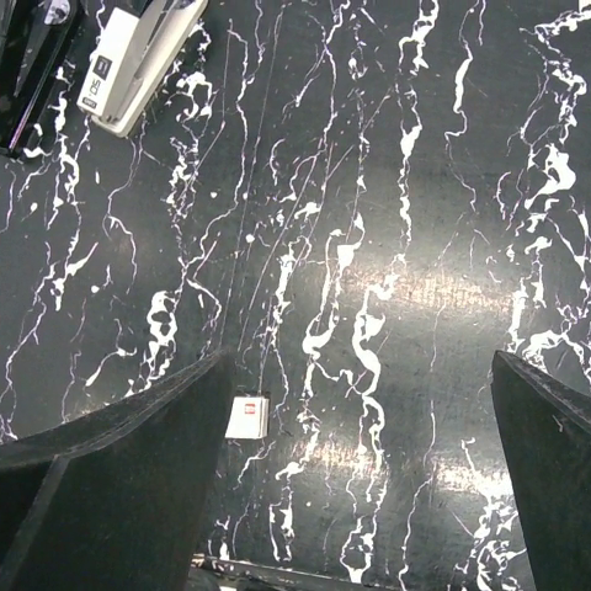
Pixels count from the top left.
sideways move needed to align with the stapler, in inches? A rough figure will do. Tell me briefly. 11 inches to the left.
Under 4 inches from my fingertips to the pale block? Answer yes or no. No.
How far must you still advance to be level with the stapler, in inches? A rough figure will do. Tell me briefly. About 13 inches along the axis.
